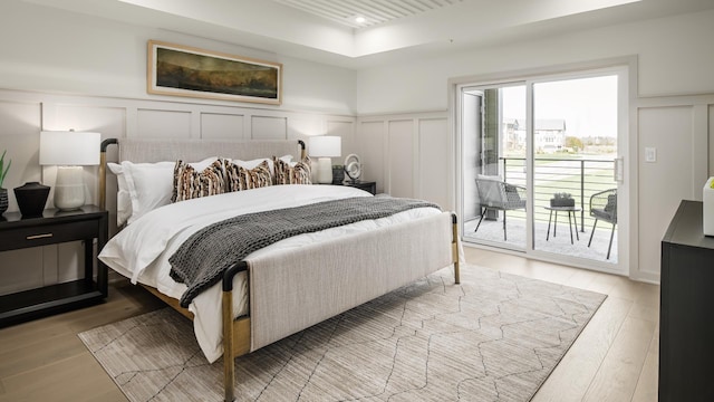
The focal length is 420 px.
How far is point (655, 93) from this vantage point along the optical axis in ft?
12.1

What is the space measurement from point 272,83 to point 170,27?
1253mm

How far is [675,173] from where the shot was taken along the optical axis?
3.64 m

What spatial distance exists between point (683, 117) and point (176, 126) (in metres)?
4.52

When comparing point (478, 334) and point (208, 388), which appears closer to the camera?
point (208, 388)

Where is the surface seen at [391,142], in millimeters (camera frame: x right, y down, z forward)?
(461, -794, 5738)

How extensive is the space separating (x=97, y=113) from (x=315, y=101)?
2541mm

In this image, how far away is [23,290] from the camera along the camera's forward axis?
328 cm

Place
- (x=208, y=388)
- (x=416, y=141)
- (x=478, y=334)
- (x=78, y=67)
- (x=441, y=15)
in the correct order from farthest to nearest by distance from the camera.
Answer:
(x=416, y=141) → (x=441, y=15) → (x=78, y=67) → (x=478, y=334) → (x=208, y=388)

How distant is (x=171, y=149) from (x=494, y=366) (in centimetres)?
323

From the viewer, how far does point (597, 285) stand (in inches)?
147

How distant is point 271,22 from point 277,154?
136 cm

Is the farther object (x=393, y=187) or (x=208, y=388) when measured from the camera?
(x=393, y=187)

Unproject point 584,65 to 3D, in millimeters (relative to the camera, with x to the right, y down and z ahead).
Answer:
(2173, -1298, 4055)

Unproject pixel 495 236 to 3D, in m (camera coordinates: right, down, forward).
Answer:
(1.66, 0.42, 5.05)

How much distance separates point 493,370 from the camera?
230 cm

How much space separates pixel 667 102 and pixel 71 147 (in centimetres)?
481

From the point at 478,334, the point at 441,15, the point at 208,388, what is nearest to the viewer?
the point at 208,388

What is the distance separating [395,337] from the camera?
8.84 feet

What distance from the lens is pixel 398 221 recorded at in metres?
3.21

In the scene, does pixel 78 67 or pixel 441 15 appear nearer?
pixel 78 67

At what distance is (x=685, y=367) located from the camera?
1.48 meters

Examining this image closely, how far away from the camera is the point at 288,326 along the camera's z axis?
2.33m
